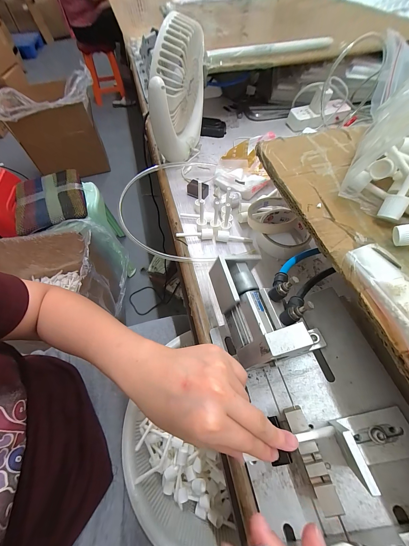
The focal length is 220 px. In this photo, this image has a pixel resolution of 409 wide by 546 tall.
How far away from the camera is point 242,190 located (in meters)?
0.436

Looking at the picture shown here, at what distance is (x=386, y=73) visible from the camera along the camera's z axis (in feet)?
1.732

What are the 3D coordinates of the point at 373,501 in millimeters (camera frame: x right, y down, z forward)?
(141, 190, 181)

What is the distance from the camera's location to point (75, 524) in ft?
0.827

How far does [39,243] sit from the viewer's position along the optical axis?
2.443 feet

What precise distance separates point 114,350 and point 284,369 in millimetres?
182

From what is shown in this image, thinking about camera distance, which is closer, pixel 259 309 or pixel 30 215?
pixel 259 309

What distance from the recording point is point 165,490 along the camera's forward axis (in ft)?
1.260

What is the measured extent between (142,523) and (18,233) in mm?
885

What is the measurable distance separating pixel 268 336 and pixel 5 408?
269mm

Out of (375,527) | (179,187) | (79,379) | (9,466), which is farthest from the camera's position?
(179,187)

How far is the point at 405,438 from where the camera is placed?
188 mm

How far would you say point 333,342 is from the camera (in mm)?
240

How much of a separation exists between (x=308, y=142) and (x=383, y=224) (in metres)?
0.157

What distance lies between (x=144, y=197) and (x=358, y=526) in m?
1.661

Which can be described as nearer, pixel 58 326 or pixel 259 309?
pixel 259 309

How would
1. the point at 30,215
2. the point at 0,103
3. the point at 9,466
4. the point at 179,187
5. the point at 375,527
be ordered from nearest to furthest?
the point at 375,527 < the point at 9,466 < the point at 179,187 < the point at 30,215 < the point at 0,103

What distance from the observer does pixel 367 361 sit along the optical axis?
225 millimetres

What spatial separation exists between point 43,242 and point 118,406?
0.652 m

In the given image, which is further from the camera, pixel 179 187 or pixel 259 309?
pixel 179 187

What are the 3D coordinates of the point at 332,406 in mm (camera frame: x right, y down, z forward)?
(126, 132, 216)

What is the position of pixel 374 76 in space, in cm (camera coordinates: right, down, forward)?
(41.2, -47.6, 55.3)

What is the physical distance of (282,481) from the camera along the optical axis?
20.3 cm
